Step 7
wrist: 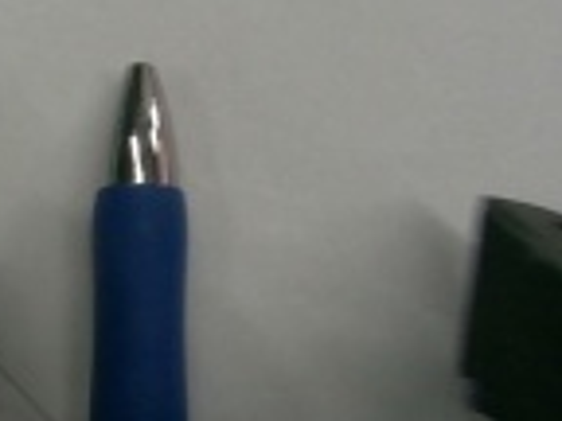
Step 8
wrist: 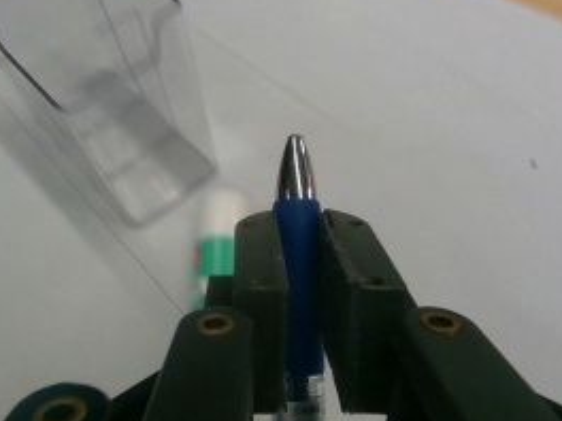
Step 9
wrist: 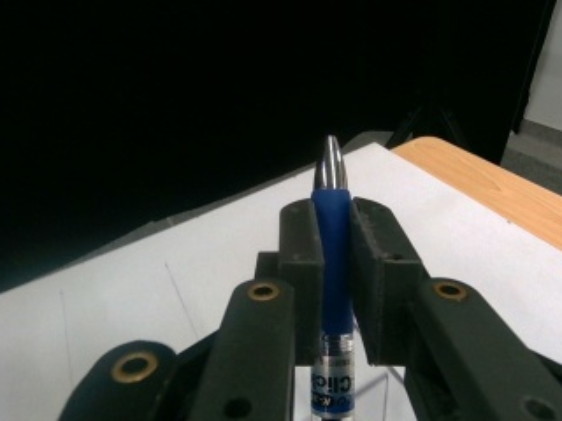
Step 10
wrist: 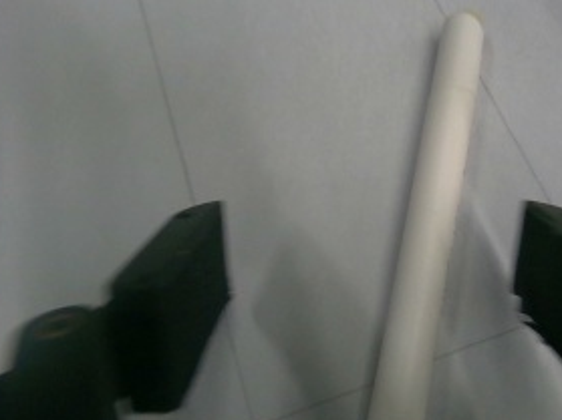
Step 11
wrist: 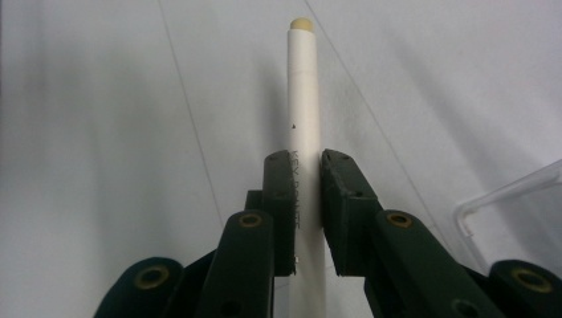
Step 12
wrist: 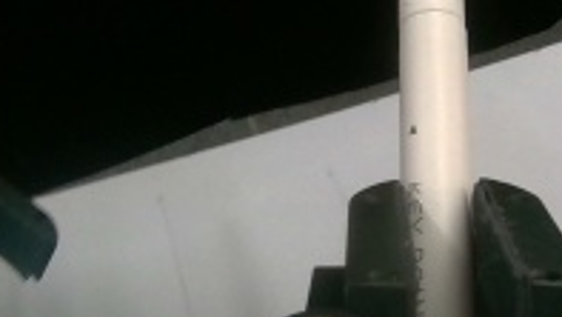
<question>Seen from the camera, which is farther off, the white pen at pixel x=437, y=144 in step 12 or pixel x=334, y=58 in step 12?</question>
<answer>Of the white pen at pixel x=437, y=144 in step 12 and pixel x=334, y=58 in step 12, the camera is farther from pixel x=334, y=58 in step 12.</answer>
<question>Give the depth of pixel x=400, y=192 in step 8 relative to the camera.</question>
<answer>The scene depth at pixel x=400, y=192 in step 8 is 0.244 meters.</answer>
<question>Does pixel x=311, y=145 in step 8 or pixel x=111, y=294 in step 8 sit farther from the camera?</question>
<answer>Of pixel x=311, y=145 in step 8 and pixel x=111, y=294 in step 8, the one with the larger depth is pixel x=311, y=145 in step 8.</answer>
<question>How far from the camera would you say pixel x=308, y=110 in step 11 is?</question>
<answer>Pixel x=308, y=110 in step 11 has a depth from the camera of 0.095 meters.</answer>
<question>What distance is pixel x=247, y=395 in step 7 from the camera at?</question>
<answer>Pixel x=247, y=395 in step 7 sits 0.107 meters from the camera.</answer>
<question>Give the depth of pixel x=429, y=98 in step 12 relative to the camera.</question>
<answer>Looking through the camera, pixel x=429, y=98 in step 12 is about 0.093 meters away.</answer>
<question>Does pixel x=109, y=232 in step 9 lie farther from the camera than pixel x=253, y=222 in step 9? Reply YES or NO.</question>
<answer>YES</answer>
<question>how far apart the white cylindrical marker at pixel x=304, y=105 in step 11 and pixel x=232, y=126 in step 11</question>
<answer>The direct distance between the white cylindrical marker at pixel x=304, y=105 in step 11 and pixel x=232, y=126 in step 11 works out to 0.068 meters.</answer>
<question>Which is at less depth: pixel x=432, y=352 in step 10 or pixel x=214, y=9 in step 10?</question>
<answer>Of the two, pixel x=432, y=352 in step 10 and pixel x=214, y=9 in step 10, the one nearest the camera is pixel x=432, y=352 in step 10.</answer>
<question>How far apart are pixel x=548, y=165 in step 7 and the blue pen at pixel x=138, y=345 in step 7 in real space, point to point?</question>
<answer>The estimated distance from the blue pen at pixel x=138, y=345 in step 7 to pixel x=548, y=165 in step 7 is 0.062 meters.</answer>
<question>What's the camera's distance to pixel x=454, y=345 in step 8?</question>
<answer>The estimated depth of pixel x=454, y=345 in step 8 from the camera is 0.065 meters.</answer>
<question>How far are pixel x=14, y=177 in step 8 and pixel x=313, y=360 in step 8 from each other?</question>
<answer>The direct distance between pixel x=14, y=177 in step 8 and pixel x=313, y=360 in step 8 works out to 0.242 meters.</answer>
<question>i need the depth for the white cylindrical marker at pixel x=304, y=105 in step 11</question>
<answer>The camera sees the white cylindrical marker at pixel x=304, y=105 in step 11 at a depth of 0.095 meters.</answer>
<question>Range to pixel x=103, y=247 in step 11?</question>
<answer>The scene depth at pixel x=103, y=247 in step 11 is 0.132 meters.</answer>
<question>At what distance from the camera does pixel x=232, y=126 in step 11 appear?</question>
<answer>Pixel x=232, y=126 in step 11 has a depth from the camera of 0.155 meters.</answer>
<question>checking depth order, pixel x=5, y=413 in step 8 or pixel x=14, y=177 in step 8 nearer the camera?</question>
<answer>Between pixel x=5, y=413 in step 8 and pixel x=14, y=177 in step 8, the one more in the foreground is pixel x=5, y=413 in step 8.</answer>
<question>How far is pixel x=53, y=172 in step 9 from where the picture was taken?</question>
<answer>The camera sees pixel x=53, y=172 in step 9 at a depth of 0.682 meters.</answer>
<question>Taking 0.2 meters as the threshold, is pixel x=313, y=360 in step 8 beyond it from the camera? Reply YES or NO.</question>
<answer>NO</answer>
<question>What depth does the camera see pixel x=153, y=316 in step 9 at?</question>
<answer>In camera coordinates, pixel x=153, y=316 in step 9 has a depth of 0.326 meters.</answer>
